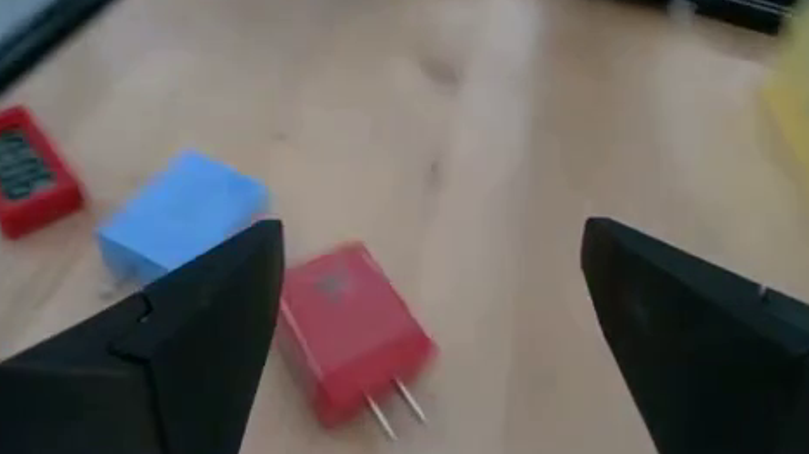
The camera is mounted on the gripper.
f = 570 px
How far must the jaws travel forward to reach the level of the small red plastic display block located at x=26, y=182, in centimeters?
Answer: Estimated 12.9cm.
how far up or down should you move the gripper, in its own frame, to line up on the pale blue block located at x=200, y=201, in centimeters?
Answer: Shift 4.8cm down.
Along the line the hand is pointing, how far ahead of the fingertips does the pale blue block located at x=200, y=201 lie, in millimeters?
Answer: 118mm ahead.
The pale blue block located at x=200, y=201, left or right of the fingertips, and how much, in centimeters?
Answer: About 9.0cm to the left.
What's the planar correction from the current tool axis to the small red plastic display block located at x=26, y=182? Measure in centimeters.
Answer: Shift 17.0cm to the left and 4.4cm down.
